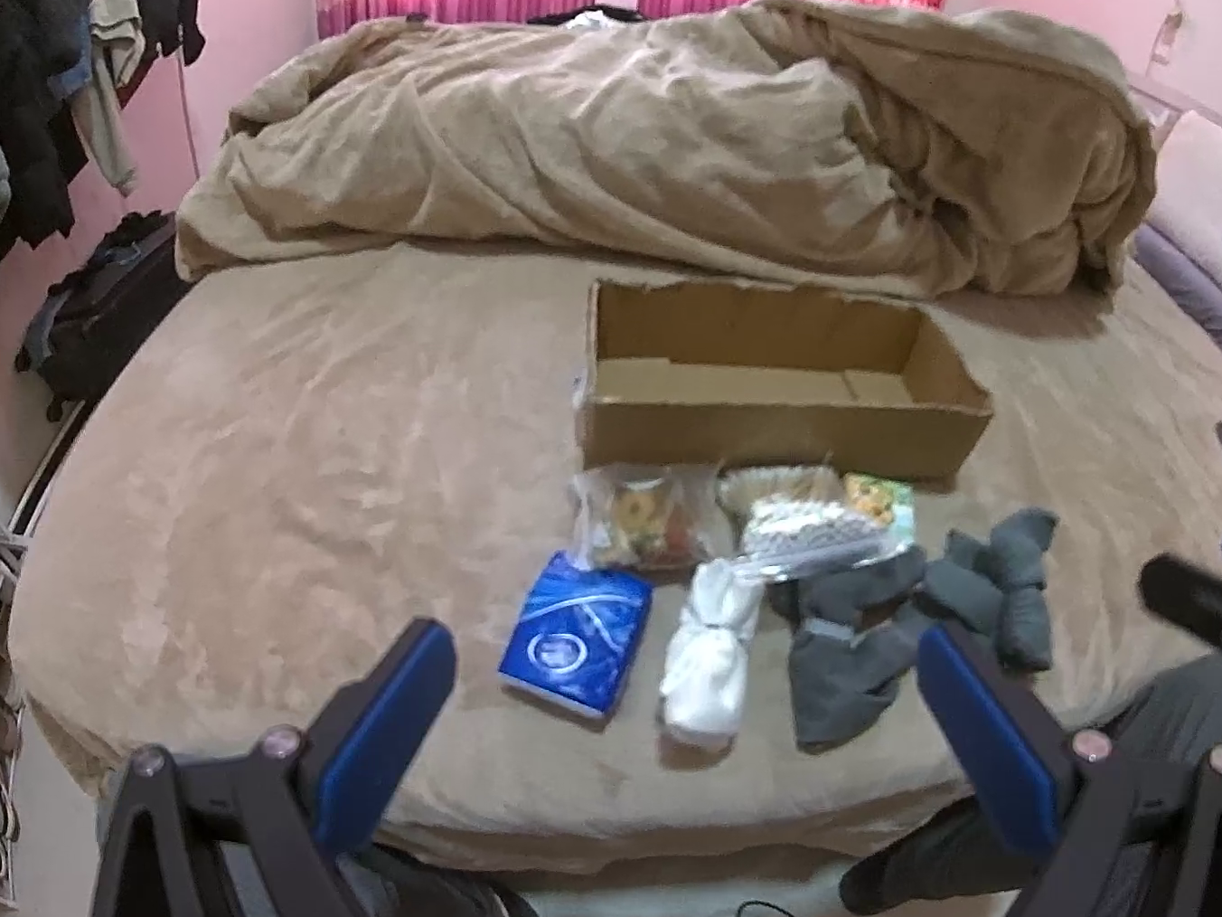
Which would need the larger protective sleeve, the blue tissue pack or the cardboard box at [709, 370]?
A) the blue tissue pack
B) the cardboard box

B

If both sat the same distance from one lamp, which of the blue tissue pack or the cardboard box at [709, 370] would cast the smaller shadow?
A) the blue tissue pack
B) the cardboard box

A

